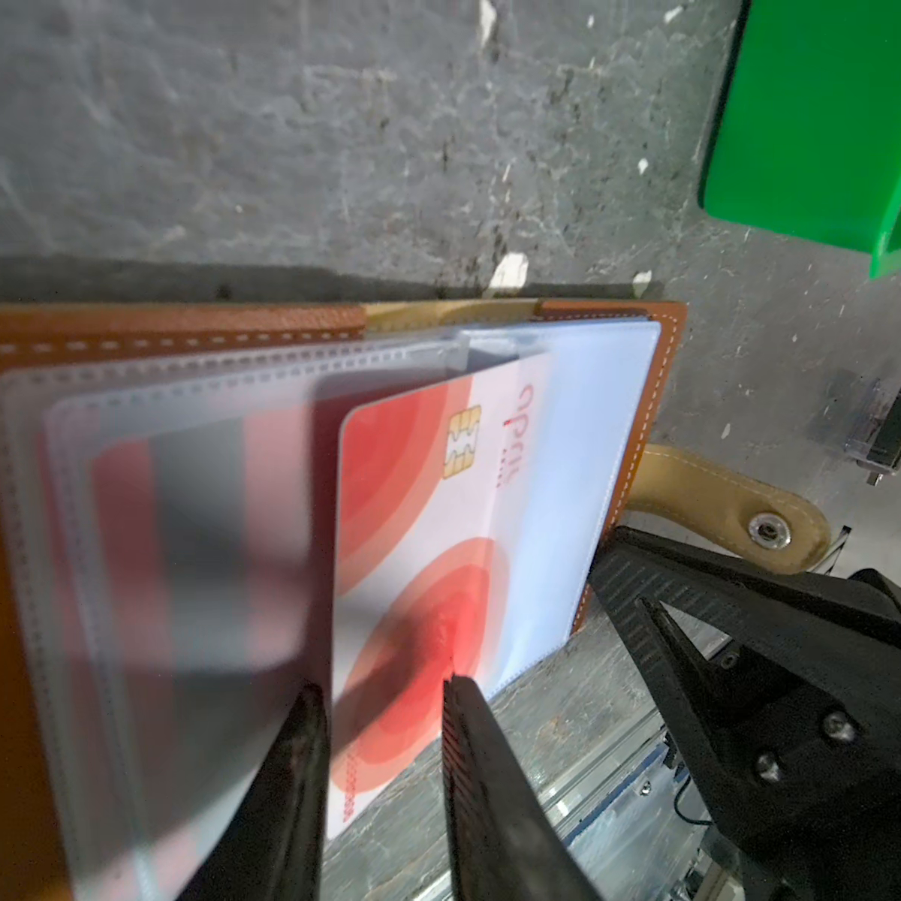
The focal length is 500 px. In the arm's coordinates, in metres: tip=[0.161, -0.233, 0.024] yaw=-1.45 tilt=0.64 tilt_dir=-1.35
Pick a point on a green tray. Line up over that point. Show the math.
Green tray: pixel (846, 67)
Spot straight below the gripper: (370, 701)
Gap right in the image ≈ 0.109 m
Gap up in the image ≈ 0.106 m
Image right, in the arm's axes = (cos(yaw), sin(yaw)) = (cos(-1.45), sin(-1.45)) = (0.121, -0.993)
Image up, in the arm's axes = (-sin(yaw), cos(yaw)) = (0.993, 0.121)
Move = gap right * image right + gap up * image up = 0.109 * (0.121, -0.993) + 0.106 * (0.993, 0.121) = (0.118, -0.095) m
Goal = tip + move = (0.161, -0.233) + (0.118, -0.095) = (0.279, -0.328) m
Length of the move = sqrt(0.118^2 + (-0.095)^2) = 0.151 m
Lined up before the move (within 0.02 m)? 0.151 >= 0.02, so no
